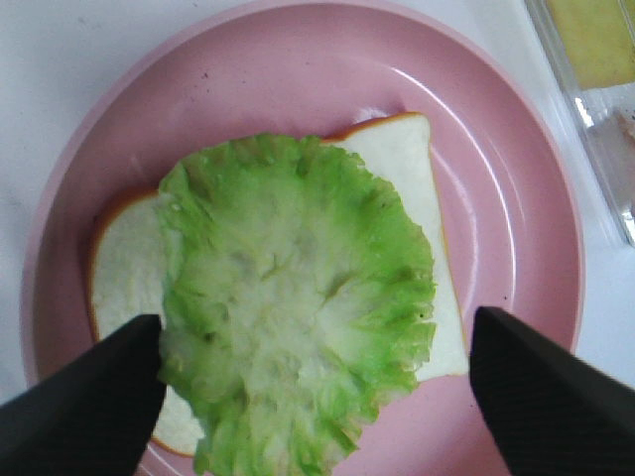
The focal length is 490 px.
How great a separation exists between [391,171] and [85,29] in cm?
11.6

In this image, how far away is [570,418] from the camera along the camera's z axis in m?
0.080

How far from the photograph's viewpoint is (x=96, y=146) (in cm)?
14.8

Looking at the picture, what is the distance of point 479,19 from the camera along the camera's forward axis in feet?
0.741

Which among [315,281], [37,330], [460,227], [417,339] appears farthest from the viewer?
[460,227]

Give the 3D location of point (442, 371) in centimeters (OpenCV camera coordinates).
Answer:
(5.0, 6.2, 19.7)

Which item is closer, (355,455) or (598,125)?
(355,455)

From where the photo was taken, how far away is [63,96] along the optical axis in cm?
16.5

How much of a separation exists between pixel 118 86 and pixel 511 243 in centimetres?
17.2

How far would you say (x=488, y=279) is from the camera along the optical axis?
22.2cm

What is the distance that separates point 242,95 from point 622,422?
150 mm

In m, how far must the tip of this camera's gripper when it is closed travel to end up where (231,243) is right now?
0.049

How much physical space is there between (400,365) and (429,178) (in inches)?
2.82

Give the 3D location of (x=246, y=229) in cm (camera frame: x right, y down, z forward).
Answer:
(-2.2, 0.4, 15.8)

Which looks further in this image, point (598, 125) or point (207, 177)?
point (598, 125)

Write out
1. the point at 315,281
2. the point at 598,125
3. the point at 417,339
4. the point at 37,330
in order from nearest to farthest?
1. the point at 37,330
2. the point at 315,281
3. the point at 417,339
4. the point at 598,125

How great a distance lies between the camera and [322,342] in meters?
0.167

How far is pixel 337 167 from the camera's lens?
0.552 feet

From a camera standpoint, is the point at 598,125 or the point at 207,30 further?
the point at 598,125

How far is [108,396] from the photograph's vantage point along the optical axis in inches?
3.56

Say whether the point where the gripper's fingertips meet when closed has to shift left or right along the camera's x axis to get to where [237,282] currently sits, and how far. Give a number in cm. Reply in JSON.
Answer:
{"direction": "left", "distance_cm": 2.5}

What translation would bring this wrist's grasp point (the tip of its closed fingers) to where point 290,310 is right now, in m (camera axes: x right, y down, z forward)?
(-0.008, -0.001, 0.040)

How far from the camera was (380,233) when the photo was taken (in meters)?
0.171

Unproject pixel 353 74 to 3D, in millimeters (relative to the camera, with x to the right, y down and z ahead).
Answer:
(15, -55, 191)

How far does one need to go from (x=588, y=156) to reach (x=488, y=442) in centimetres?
14.9

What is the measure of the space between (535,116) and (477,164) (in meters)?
0.030

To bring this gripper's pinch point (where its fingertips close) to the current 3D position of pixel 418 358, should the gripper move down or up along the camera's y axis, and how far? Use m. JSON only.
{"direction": "down", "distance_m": 0.022}
